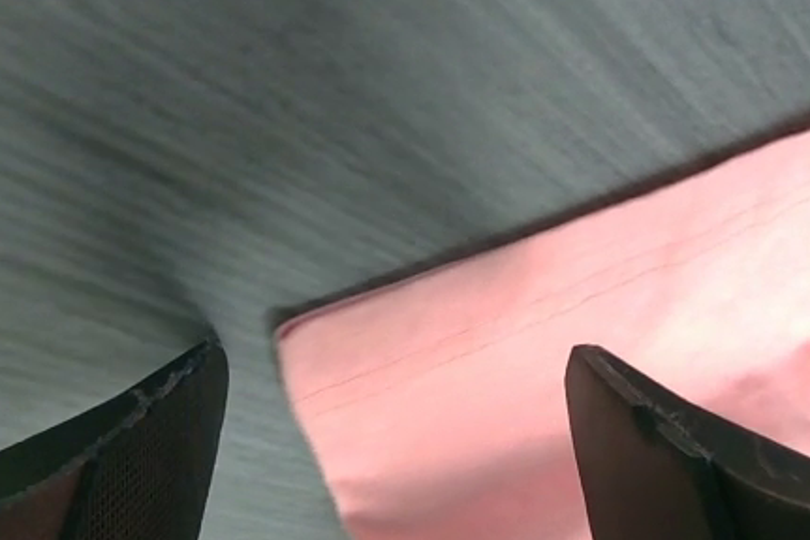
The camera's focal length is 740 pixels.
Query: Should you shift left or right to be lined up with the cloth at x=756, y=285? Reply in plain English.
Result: To bring the tool in line with the cloth at x=756, y=285, nudge it right.
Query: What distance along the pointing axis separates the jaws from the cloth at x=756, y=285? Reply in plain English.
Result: Ignoring sideways offset, the cloth at x=756, y=285 is ahead of the fingertips along the tool axis by 45 millimetres.
